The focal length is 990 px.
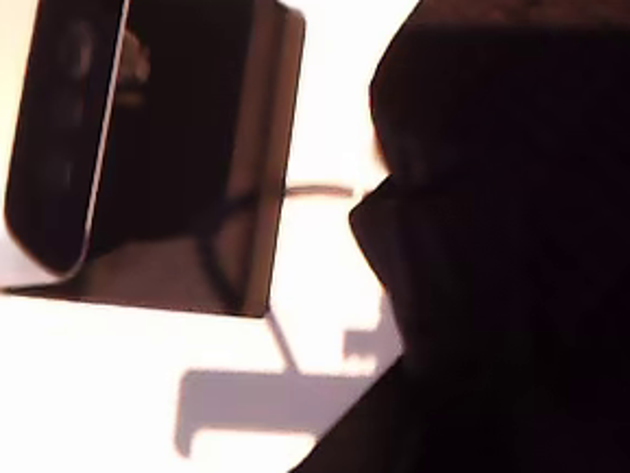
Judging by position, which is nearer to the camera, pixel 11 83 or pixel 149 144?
pixel 11 83

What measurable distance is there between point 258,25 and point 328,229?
0.193ft

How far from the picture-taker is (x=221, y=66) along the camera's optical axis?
269 millimetres

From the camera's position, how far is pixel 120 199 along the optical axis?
0.27 m

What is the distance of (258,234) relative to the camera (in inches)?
10.53

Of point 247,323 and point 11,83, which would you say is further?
point 247,323

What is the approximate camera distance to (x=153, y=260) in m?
0.27

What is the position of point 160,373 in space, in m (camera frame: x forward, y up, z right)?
(0.281, -0.037, -0.041)

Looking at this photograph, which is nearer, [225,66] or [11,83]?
[11,83]

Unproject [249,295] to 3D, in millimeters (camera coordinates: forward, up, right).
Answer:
(267, -15, -17)

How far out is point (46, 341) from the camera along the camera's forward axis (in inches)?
11.55

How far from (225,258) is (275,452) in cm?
5.2

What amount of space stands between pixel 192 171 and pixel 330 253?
0.139 ft

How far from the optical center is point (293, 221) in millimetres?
273

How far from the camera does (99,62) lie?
0.18 m

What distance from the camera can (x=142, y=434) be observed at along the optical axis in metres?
0.28

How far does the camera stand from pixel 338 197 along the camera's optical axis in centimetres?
27.0

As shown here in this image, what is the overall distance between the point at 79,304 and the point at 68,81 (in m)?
0.12

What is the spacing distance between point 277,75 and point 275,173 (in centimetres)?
2.7

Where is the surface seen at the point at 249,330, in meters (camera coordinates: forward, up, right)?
(0.273, -0.025, -0.017)

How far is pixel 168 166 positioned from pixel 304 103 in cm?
4.0
